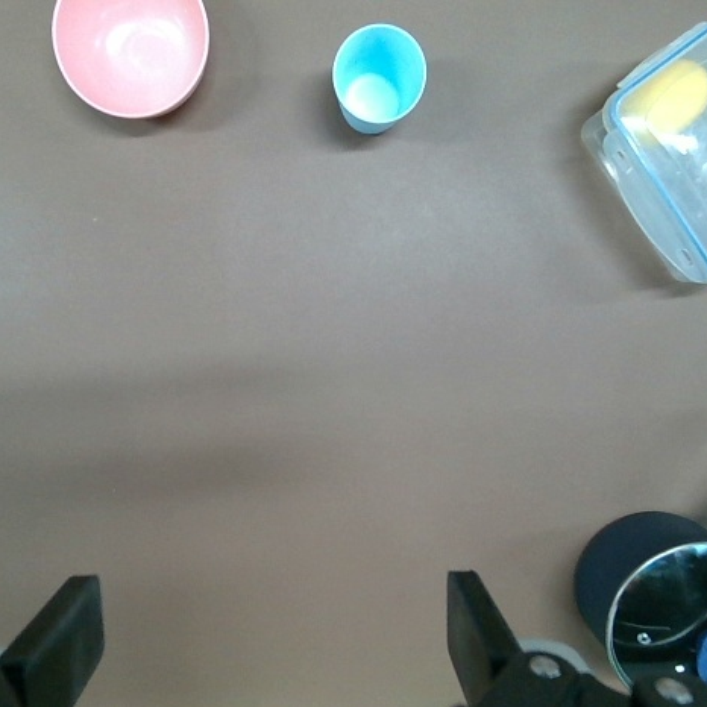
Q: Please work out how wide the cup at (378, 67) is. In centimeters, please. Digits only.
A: 8.3
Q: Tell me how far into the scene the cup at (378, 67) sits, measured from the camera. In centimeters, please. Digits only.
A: 54.1
